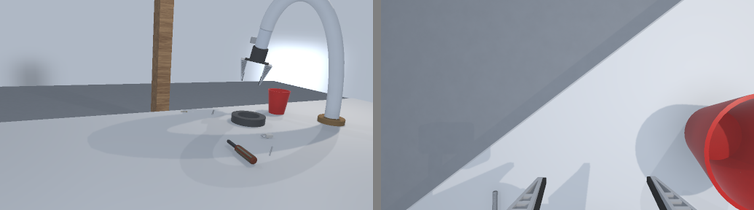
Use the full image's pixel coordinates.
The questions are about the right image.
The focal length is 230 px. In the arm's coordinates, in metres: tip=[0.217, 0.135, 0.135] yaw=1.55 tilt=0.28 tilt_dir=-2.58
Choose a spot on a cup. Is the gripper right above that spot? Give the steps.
Cup: pixel (751, 149)
Going straight down, the gripper lands at: (605, 144)
Gap right in the image ≈ 0.138 m
Gap up in the image ≈ 0.003 m
Image right, in the arm's axes = (cos(yaw), sin(yaw)) = (cos(1.55), sin(1.55)) = (0.021, 1.000)
Image up, in the arm's axes = (-sin(yaw), cos(yaw)) = (-1.000, 0.021)
Move = gap right × image right + gap up × image up = 0.138 × (0.021, 1.000) + 0.003 × (-1.000, 0.021) = (0.000, 0.138) m
New position = tip + move = (0.217, 0.135) + (0.000, 0.138) = (0.217, 0.273) m
Length of the move = √(0.000² + 0.138²) = 0.138 m
Lined up (within 0.02 m)? 0.138 ≥ 0.02, so no
